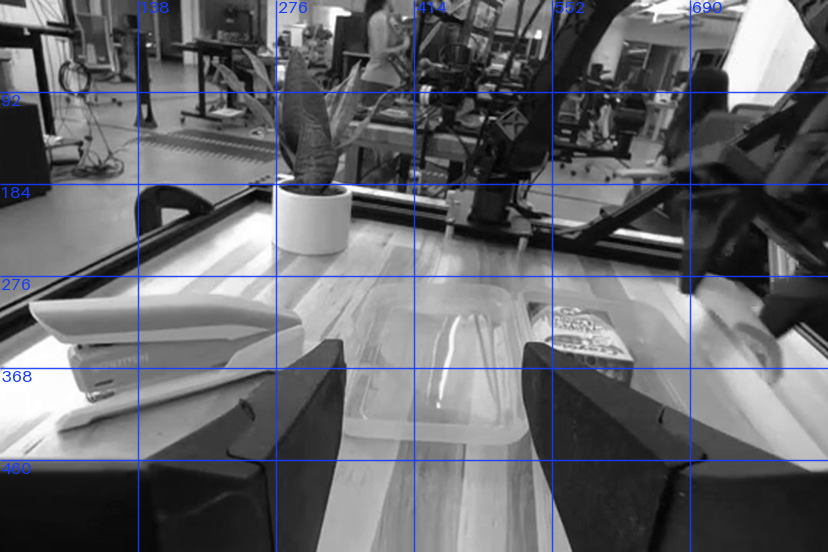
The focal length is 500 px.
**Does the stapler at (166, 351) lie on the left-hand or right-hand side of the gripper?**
Left

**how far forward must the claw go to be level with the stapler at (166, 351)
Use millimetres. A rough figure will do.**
190mm

